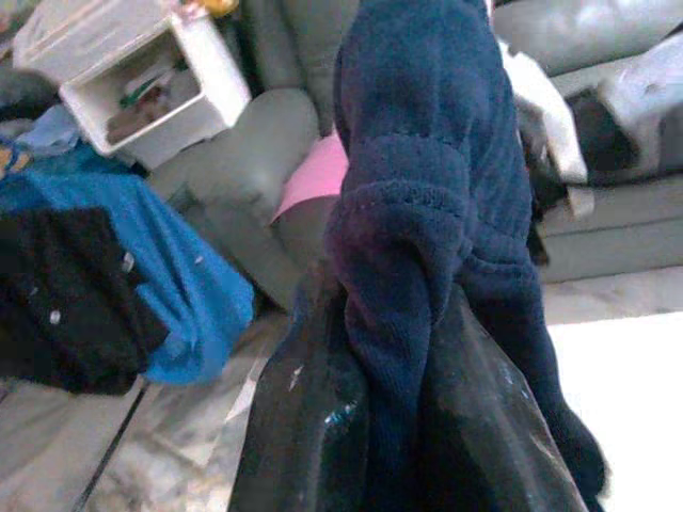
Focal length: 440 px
How much farther from the camera is the point at (496, 168) than the point at (406, 38)?
-> 2.1 centimetres.
please estimate depth for the cloth at (427, 213)
(1) 3.9 centimetres
(2) 9.6 centimetres
(3) 6.1 centimetres
-> 3
Depth to the point at (255, 206), please.
(1) 67.9 centimetres
(2) 101.4 centimetres
-> 2
From the camera's point of view, is the point at (60, 24) more than 40 centimetres away?
(1) Yes
(2) No
-> 1
Is the point at (349, 280) nearer to the camera than the point at (504, 281), or the other way round?
(1) the point at (504, 281)
(2) the point at (349, 280)
-> 2
So is the point at (440, 400) further from the camera than 3 centimetres, would you say?
(1) No
(2) Yes
-> 2
Kindly provide the distance between the point at (406, 38) and the cloth at (427, 213).
(1) 11.3 centimetres
(2) 6.3 centimetres
(3) 3.5 centimetres
-> 3
